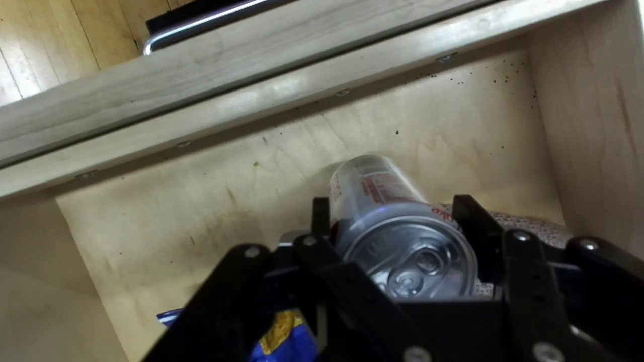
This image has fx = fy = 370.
(1) how far away is the can from the camera in this shot
Solution: 17.7 centimetres
